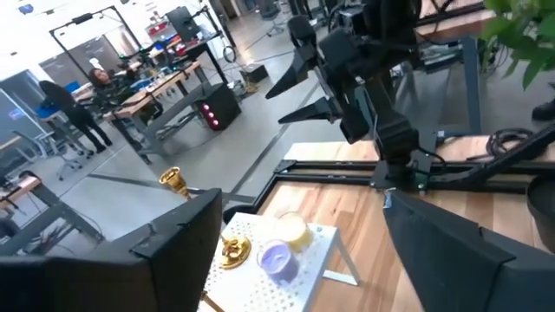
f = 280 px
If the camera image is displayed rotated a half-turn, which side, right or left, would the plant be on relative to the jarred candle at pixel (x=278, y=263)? left
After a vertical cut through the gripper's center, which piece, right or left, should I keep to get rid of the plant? left
